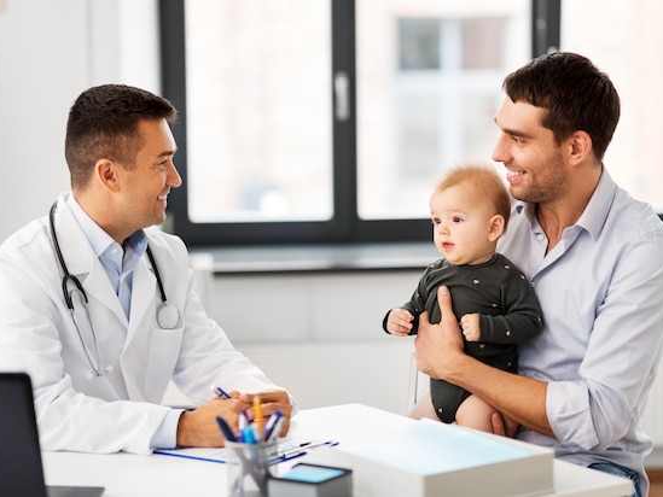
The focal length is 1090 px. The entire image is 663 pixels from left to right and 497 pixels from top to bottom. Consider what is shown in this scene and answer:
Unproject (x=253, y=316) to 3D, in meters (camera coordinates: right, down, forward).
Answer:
(-0.25, 0.22, 3.46)

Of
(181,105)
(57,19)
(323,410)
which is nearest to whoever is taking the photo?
(323,410)

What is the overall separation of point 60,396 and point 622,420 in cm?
96

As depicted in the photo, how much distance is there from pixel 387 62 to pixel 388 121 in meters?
0.21

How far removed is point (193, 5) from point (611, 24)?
1475mm

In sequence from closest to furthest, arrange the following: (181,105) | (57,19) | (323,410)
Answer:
1. (323,410)
2. (57,19)
3. (181,105)

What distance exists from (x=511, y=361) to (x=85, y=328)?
2.58ft

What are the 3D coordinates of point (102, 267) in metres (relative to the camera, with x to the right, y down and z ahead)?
(-0.42, 0.03, 1.98)

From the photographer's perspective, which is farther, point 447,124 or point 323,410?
point 447,124

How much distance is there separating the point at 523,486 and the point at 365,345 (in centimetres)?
201

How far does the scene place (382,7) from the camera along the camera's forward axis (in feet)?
12.5

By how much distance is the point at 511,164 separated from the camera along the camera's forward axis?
2.05 meters

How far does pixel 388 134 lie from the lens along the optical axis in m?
3.89

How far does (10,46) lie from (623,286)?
2.07 m

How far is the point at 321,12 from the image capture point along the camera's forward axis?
3.82m

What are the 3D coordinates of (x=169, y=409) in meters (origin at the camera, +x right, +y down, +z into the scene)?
(-0.26, 0.26, 1.74)

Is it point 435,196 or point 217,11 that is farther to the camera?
point 217,11

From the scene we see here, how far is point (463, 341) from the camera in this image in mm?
1994

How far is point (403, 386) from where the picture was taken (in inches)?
135

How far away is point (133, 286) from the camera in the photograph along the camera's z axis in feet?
6.66

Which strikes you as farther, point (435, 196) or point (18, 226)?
point (18, 226)

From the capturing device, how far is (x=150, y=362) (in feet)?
6.79

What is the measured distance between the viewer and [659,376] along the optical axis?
3456mm
